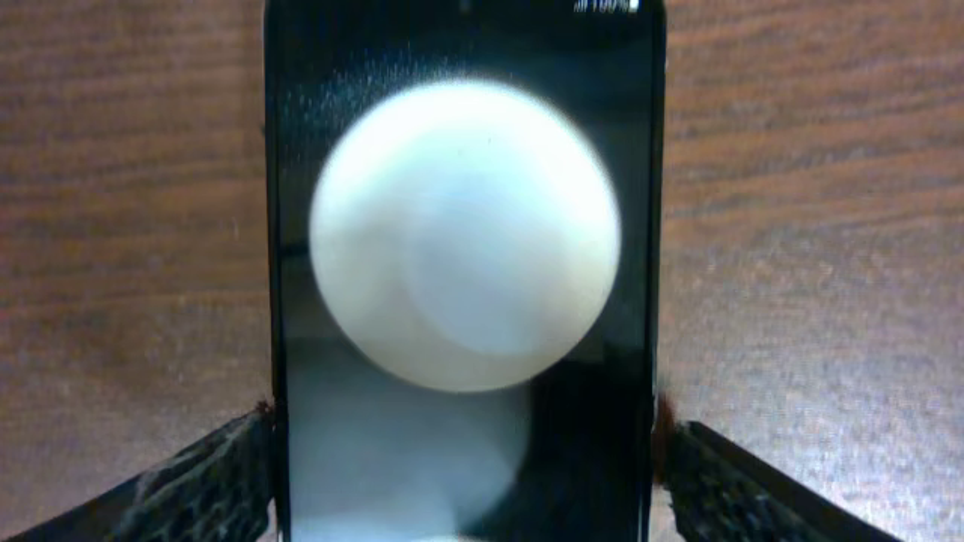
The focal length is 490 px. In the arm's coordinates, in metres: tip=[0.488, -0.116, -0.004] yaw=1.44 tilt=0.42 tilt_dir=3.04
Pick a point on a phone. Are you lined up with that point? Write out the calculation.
Phone: pixel (427, 456)
Spot straight below the gripper: (478, 442)
Gap right in the picture ≈ -0.011 m
Gap up in the picture ≈ -0.003 m
Picture right, in the arm's axes = (cos(yaw), sin(yaw)) = (cos(1.44), sin(1.44)) = (0.130, 0.991)
Picture up, in the arm's axes = (-sin(yaw), cos(yaw)) = (-0.991, 0.130)
Move = gap right · picture right + gap up · picture up = -0.011 · (0.130, 0.991) + (-0.003) · (-0.991, 0.130) = (0.002, -0.011) m
Target = tip + move = (0.488, -0.116) + (0.002, -0.011) = (0.490, -0.127) m
Length of the move = √(0.002² + (-0.011)²) = 0.011 m
Lined up (within 0.02 m)? 0.011 < 0.02, so yes
